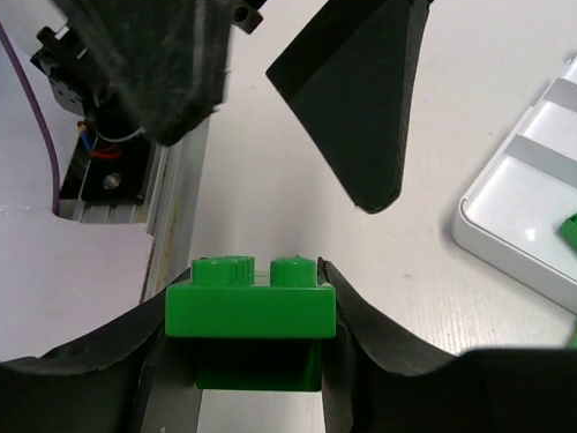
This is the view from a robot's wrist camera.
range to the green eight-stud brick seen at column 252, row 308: 8.3cm.
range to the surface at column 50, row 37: 37.4cm.
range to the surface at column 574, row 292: 33.2cm.
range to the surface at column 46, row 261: 45.5cm.
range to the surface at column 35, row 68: 60.6cm.
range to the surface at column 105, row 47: 7.7cm.
